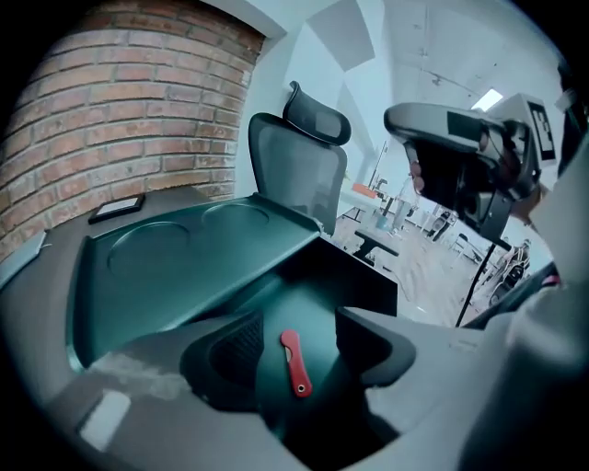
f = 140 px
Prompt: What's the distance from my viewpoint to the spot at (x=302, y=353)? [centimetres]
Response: 11.1 centimetres.

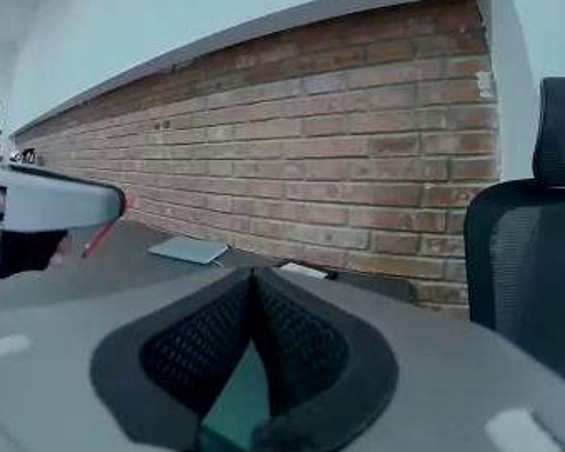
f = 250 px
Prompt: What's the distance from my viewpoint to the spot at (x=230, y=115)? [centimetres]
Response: 73.3 centimetres.

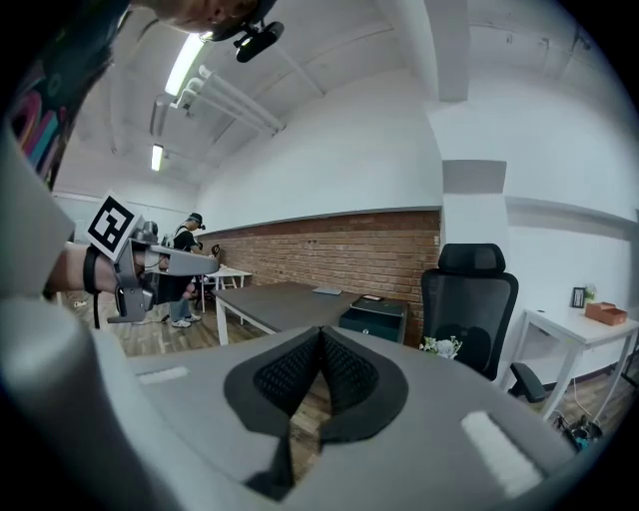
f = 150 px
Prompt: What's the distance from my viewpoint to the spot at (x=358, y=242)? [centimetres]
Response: 122.6 centimetres.

